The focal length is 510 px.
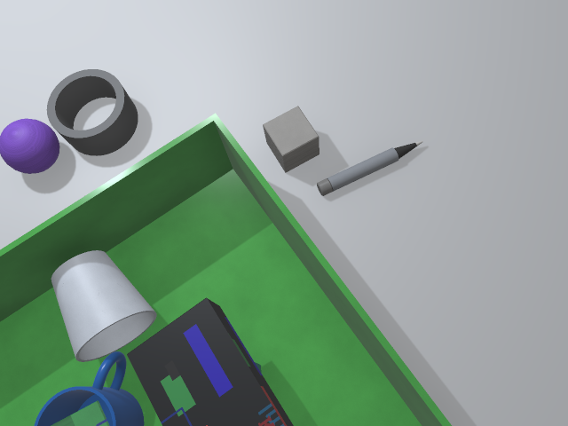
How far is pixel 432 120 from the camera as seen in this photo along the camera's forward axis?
626 millimetres

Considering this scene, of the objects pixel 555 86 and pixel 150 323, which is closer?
pixel 150 323

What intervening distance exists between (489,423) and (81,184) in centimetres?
53.6

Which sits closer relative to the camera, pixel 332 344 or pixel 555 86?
pixel 332 344

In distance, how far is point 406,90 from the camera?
0.643 meters

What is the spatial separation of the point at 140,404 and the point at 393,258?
316 millimetres

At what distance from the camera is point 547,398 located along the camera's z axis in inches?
20.15

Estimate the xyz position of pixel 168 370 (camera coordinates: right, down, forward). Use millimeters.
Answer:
(-101, 137, 441)

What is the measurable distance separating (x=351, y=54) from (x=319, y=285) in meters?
0.312

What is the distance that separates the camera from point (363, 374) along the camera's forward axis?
1.738ft

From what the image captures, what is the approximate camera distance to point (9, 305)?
22.09 inches

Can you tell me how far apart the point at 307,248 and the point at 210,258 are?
0.159 m

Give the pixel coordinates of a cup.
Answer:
(98, 305)

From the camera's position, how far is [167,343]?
45.0 cm

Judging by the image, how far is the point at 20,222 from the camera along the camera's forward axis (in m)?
0.621

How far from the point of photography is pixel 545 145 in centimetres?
60.4

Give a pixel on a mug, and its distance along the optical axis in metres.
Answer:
[113,396], 0.488 metres

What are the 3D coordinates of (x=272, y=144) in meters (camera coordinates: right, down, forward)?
(-0.013, -0.080, 0.592)

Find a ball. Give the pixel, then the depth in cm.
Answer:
[29, 145], 58.8 cm

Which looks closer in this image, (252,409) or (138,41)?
(252,409)
